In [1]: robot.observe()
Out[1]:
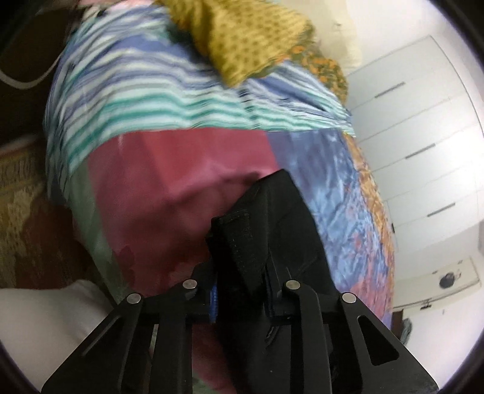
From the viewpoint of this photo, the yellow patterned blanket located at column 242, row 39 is 0.207 meters away.
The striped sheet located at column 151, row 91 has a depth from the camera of 0.147 meters.
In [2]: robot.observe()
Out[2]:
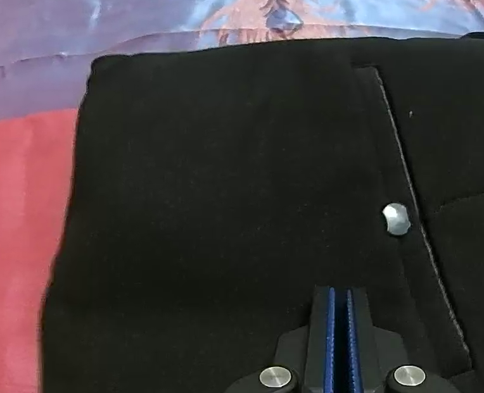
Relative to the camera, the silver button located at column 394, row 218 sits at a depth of 0.145 meters.
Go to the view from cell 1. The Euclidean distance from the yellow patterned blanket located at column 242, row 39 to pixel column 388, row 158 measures 2.310 meters.
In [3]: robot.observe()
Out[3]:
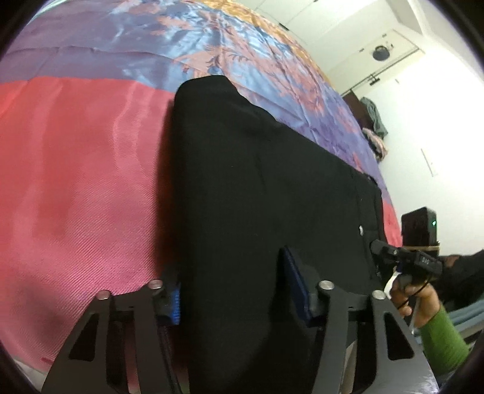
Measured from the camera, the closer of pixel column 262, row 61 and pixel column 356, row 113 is pixel column 262, row 61.
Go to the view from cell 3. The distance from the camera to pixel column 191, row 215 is 0.090 meters.
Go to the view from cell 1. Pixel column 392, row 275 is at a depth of 0.949 meters.
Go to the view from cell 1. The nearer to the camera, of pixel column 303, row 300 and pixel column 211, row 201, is pixel column 303, row 300.
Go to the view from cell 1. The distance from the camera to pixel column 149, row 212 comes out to 0.121 meters.
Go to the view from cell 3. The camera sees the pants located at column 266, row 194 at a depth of 0.120 meters.
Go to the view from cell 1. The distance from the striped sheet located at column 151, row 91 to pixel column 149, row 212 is 0.119 meters.
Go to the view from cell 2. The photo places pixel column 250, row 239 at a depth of 0.149 meters.
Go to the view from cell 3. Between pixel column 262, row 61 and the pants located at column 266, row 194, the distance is 0.373 meters.
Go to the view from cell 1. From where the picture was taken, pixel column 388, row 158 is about 1.678 meters away.
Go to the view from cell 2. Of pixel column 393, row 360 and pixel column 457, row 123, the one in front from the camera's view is pixel column 393, row 360.
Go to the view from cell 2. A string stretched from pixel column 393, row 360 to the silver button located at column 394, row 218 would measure 0.075 meters.
